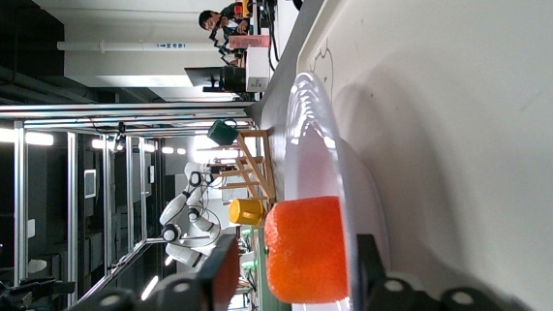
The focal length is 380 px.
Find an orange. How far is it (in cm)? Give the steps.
Location: (304, 238)
Opposite edges: (301, 199), (308, 302)
Span in pixels = sqrt((308 - 301)^2 + (302 - 199)^2) = 103 px
True span ≈ 5.8 cm
Depth = focal length * true span / span in pixels = 380 * 5.8 / 103 = 21.4 cm
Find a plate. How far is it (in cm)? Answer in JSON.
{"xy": [323, 166], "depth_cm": 28.6}
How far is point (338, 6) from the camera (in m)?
0.271
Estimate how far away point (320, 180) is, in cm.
29.5
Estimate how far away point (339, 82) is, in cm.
28.5
